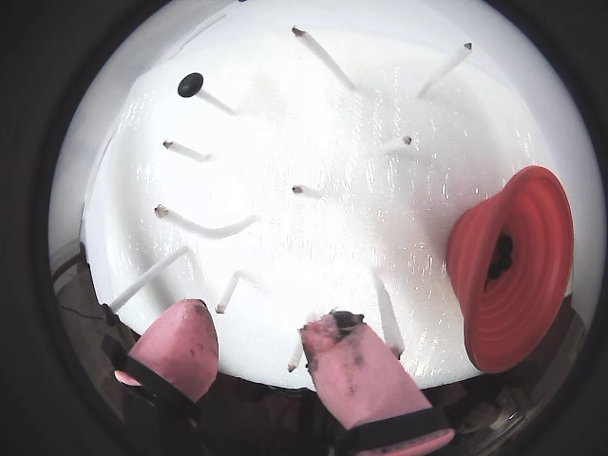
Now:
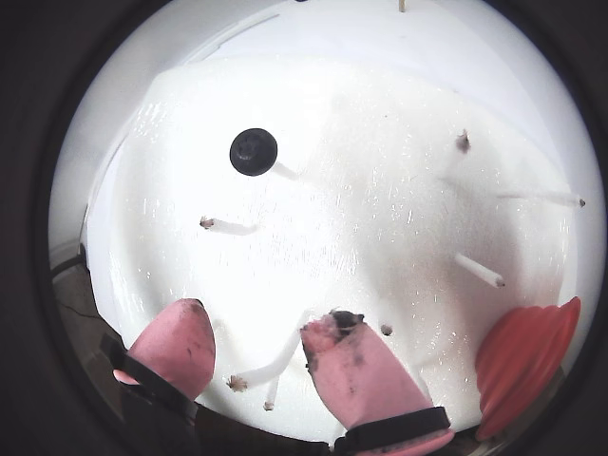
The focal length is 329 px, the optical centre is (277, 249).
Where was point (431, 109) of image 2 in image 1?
out of view
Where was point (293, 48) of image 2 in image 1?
out of view
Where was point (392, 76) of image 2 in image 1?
out of view
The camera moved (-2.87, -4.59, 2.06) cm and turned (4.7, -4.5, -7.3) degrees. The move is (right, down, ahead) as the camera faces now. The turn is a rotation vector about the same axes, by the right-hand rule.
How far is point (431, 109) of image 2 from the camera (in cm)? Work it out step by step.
Same point in image 1: out of view, so can't triangulate
Estimated depth ~ 15.2 cm
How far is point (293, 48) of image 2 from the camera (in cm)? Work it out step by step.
Same point in image 1: out of view, so can't triangulate
Estimated depth ~ 15.6 cm
